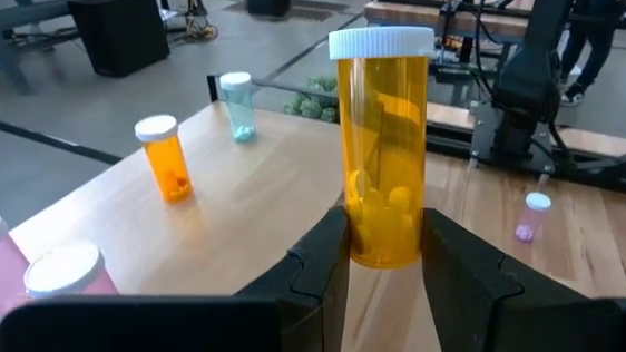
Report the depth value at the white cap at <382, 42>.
about 83 millimetres

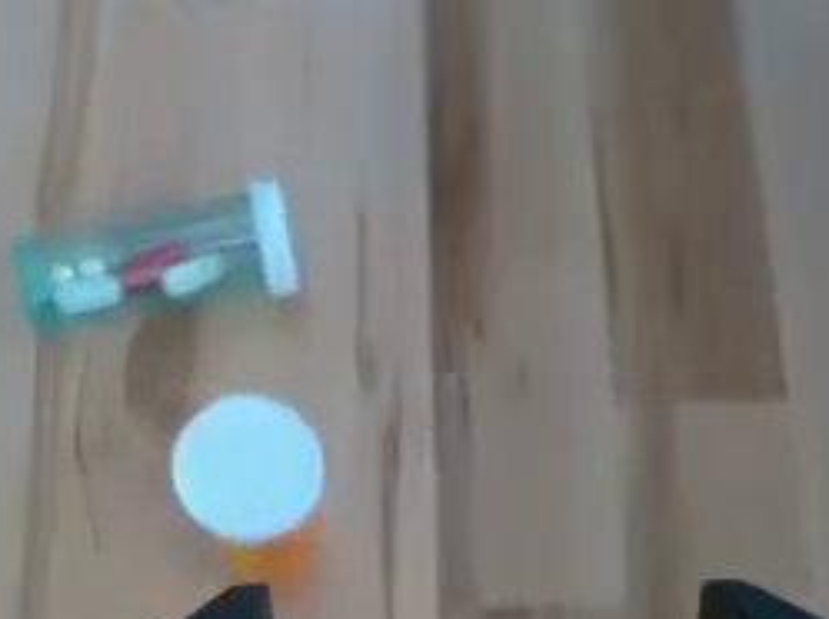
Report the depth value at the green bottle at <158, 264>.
about 258 millimetres

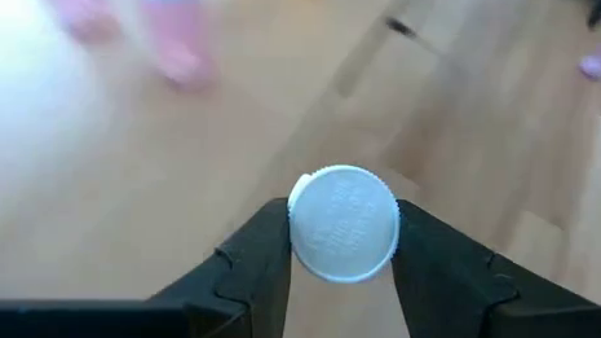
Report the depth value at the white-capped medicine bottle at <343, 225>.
about 91 millimetres

